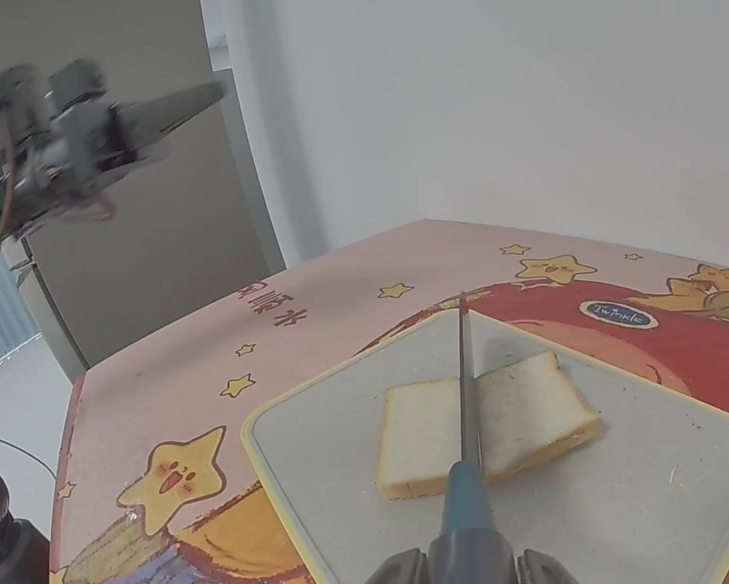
Which of point (336, 500) and point (621, 158) is the camera farther from? Answer in JSON.

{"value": "point (621, 158)"}

Which object has the greater depth, point (152, 316) or point (457, 166)? Answer in JSON.

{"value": "point (152, 316)"}

Of point (650, 63) and point (204, 478), which lies nearer to the camera? Answer in JSON.

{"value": "point (204, 478)"}

Point (208, 409) is how far from the camera, in mm? Answer in JSON.

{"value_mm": 284}

